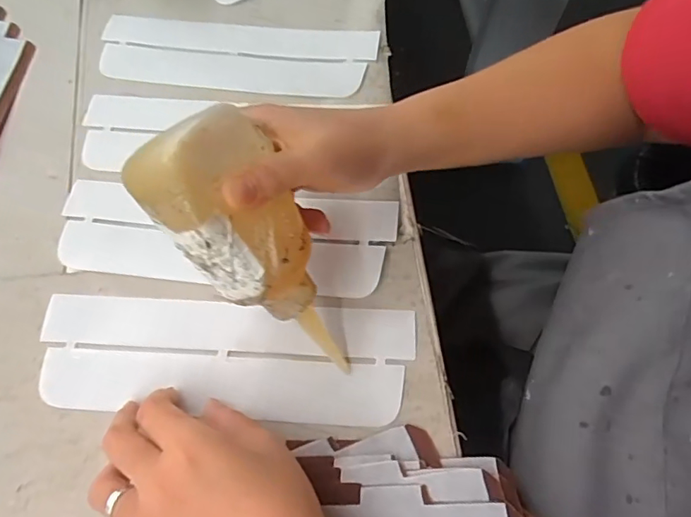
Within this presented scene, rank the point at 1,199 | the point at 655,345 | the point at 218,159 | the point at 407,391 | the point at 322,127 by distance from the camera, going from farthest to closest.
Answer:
the point at 1,199 → the point at 407,391 → the point at 322,127 → the point at 218,159 → the point at 655,345

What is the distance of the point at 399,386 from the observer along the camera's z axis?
301mm

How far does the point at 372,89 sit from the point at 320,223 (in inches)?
5.91

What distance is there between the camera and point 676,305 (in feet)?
0.630

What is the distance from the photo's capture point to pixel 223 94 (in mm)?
394

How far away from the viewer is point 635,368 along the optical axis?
199 millimetres

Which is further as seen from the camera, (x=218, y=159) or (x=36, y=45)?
(x=36, y=45)

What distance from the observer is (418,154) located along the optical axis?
0.304 m

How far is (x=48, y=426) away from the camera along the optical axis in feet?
0.957

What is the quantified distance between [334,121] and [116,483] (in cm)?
20.8

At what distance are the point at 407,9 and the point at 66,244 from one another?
134.8cm

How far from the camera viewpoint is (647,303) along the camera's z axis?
20.0 cm

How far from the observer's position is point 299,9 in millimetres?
427

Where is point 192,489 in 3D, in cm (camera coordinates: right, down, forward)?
(-6.6, 10.0, 22.2)

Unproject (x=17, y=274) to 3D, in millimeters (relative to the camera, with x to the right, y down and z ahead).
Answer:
(-215, 11, 326)

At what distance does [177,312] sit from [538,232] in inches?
43.63

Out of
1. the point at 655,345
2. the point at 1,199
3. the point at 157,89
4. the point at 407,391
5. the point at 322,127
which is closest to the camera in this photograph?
the point at 655,345

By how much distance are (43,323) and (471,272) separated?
0.381 m

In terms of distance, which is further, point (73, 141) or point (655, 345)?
point (73, 141)

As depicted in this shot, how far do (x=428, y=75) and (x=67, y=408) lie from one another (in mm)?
1429

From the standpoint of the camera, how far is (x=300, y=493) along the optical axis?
0.764 ft

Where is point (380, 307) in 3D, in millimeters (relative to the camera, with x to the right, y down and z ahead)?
(22, 31, 320)

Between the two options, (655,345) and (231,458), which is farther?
(231,458)
